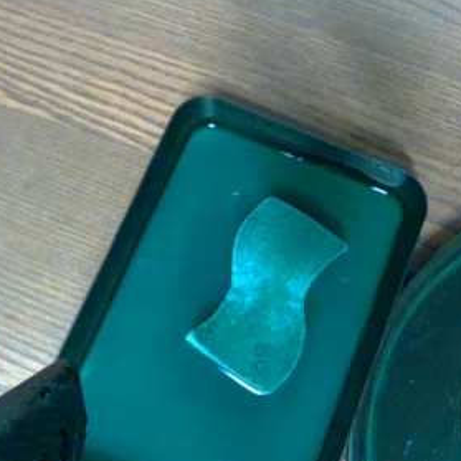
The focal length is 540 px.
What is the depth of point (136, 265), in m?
0.386
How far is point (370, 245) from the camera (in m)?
0.397
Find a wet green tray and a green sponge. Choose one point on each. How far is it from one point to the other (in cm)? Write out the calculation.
Wet green tray: at (192, 438), depth ≈ 35.9 cm
Green sponge: at (250, 336), depth ≈ 36.1 cm
Difference in the image plane ≈ 7.9 cm
Depth difference = 36.1 - 35.9 = 0.2 cm
Straight-line distance = sqrt(difference in the image plane^2 + depth difference^2) = sqrt(7.9^2 + 0.2^2) = 7.9 cm
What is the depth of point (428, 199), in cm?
41.2
